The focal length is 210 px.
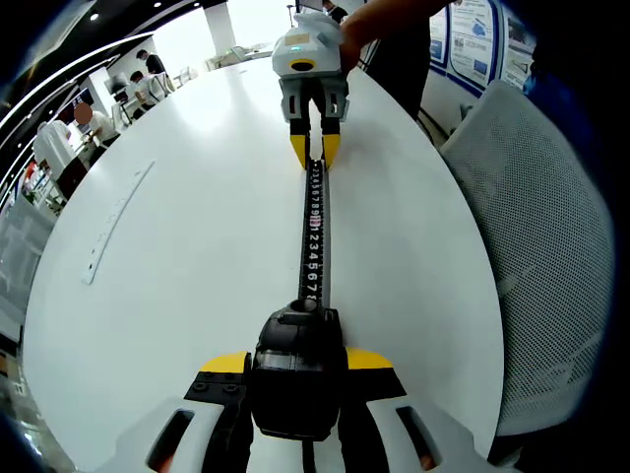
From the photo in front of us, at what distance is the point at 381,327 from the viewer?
16.8 cm

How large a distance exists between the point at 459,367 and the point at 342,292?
14.7 cm

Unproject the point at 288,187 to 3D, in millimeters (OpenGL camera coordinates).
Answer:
(-17, 80, -263)

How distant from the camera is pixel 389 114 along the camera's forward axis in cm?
36.7

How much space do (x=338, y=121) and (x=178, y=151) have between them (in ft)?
1.181

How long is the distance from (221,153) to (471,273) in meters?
0.422

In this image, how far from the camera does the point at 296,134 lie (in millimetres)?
242

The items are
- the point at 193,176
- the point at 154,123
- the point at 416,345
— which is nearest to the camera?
the point at 416,345

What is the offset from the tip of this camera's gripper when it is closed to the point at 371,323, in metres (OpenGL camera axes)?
(0.058, -0.008, -0.055)

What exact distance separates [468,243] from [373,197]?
5.36 inches

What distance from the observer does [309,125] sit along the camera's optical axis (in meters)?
0.244

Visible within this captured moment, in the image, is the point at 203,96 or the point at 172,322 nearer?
the point at 172,322

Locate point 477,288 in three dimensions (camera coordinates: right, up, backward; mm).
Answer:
(196, -43, -169)

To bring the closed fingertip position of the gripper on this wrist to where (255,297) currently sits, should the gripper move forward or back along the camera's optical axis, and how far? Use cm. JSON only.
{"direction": "forward", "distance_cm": 7.9}

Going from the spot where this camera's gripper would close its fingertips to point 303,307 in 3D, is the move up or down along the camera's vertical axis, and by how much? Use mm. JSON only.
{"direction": "up", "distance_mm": 27}

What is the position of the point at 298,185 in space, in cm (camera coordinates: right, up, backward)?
(-0.5, 8.2, -26.3)

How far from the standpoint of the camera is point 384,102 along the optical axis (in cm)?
40.8

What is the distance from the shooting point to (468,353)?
13.9 centimetres

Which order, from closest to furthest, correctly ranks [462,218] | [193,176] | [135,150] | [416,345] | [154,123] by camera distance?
[416,345] → [462,218] → [193,176] → [135,150] → [154,123]

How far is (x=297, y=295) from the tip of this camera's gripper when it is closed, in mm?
78

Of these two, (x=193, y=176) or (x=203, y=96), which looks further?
(x=203, y=96)

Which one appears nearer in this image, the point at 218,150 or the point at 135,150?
the point at 218,150

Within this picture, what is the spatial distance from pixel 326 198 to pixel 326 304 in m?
0.124

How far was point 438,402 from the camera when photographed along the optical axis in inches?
4.78

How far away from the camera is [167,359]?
0.165 meters

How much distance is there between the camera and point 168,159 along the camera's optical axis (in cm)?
36.2

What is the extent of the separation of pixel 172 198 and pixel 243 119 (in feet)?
0.842
